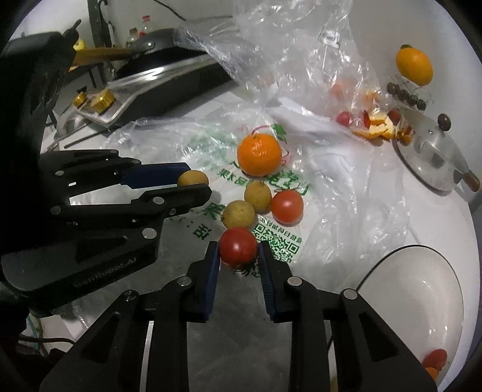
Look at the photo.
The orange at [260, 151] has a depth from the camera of 0.17 meters.
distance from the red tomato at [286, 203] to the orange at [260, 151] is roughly 0.06 meters
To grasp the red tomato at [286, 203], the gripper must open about 0.03 meters.
